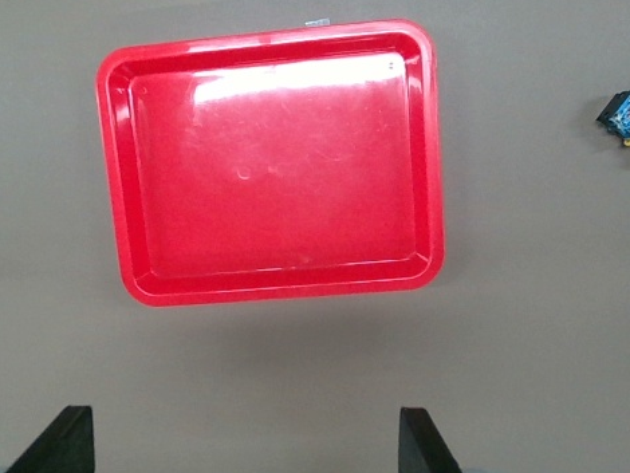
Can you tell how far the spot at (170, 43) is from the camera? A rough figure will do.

Around 499 mm.

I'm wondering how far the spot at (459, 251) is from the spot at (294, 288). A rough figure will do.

Around 180 mm.

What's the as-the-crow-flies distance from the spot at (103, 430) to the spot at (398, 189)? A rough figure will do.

Around 449 mm.

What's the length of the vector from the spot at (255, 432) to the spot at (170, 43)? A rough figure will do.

Around 442 mm.

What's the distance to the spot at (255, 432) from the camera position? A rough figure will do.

Around 613 mm.

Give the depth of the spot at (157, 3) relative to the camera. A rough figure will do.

Around 510 mm.

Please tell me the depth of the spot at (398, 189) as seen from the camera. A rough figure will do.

Around 549 mm.

